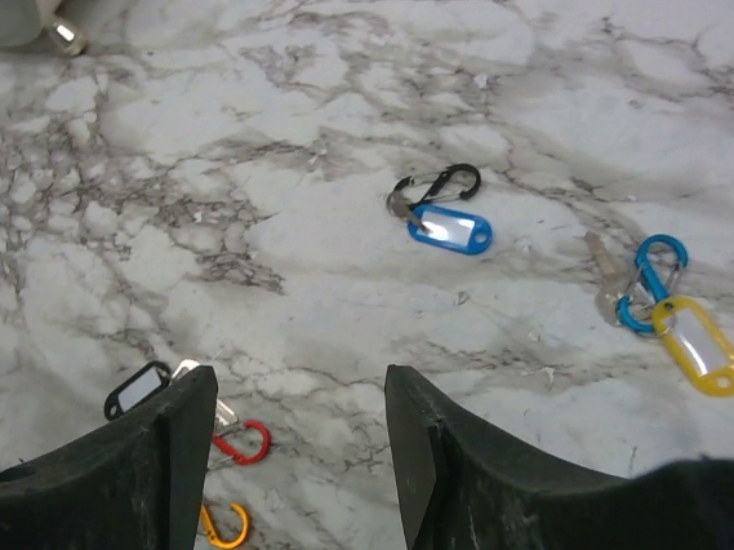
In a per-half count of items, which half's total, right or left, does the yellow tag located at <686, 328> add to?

right

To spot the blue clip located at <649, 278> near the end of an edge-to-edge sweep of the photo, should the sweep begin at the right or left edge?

left

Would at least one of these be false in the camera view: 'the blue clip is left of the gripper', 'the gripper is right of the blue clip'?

yes

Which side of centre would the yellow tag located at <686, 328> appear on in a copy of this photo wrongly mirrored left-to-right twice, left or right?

right

